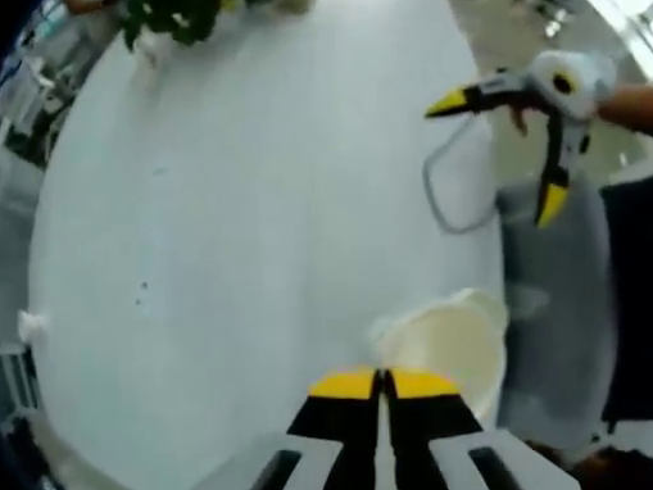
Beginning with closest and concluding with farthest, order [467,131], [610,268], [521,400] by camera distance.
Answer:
[610,268] < [521,400] < [467,131]

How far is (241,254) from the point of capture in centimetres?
39.2

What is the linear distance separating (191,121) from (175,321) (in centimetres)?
35.5

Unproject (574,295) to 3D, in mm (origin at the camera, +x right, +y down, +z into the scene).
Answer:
(348, 73, 266)

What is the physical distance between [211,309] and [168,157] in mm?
287

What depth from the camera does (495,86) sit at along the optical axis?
8.80 inches

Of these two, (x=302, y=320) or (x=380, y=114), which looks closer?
(x=302, y=320)

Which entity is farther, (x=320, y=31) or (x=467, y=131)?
(x=320, y=31)

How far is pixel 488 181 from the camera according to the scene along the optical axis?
39.3cm

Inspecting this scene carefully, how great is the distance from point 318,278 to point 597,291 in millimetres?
405

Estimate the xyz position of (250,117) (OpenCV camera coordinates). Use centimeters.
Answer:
(-14.1, -22.1, 43.3)

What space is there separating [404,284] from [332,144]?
0.243 metres

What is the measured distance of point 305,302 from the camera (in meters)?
0.376

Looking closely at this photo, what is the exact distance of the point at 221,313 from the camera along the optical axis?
0.379 metres

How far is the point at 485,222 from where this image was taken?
1.255ft

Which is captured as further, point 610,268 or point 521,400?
point 521,400

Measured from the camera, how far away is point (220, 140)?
428 mm

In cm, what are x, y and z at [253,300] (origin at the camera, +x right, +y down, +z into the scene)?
(-10.7, 7.9, 38.0)

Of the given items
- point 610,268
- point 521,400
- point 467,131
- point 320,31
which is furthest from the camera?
point 320,31

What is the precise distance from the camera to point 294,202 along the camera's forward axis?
1.317 feet

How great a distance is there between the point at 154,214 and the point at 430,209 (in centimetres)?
46.4

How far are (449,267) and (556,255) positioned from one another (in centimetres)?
17.2

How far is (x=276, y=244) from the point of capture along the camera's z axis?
15.43 inches
